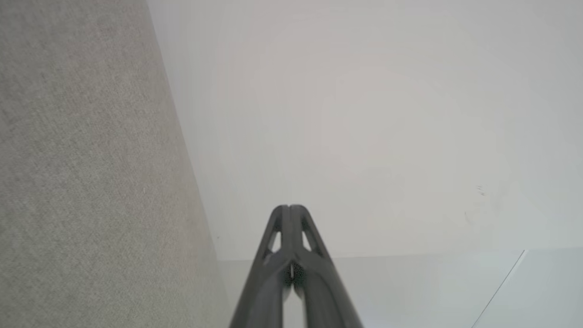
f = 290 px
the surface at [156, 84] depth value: 331 mm
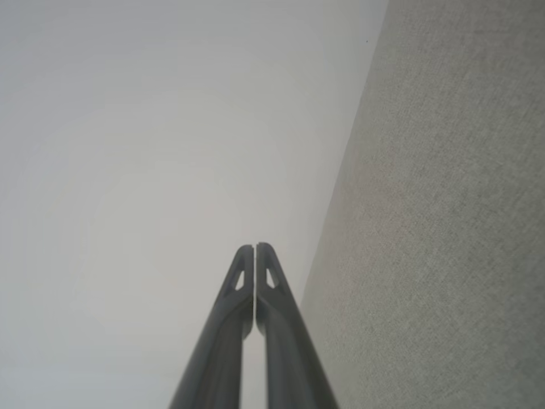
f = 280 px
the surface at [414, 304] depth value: 219 mm
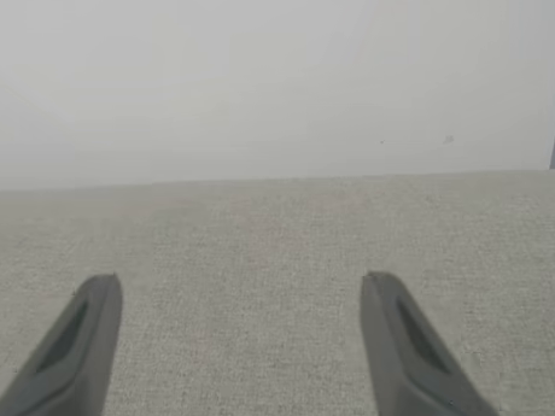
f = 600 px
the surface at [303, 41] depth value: 587 mm
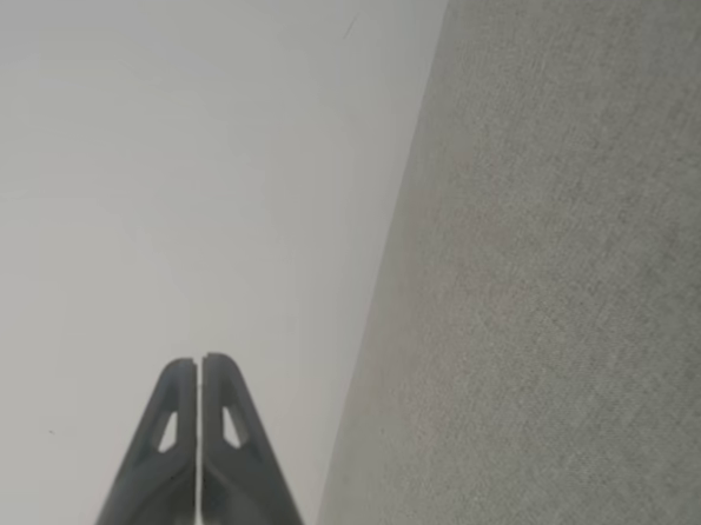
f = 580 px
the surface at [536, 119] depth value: 263 mm
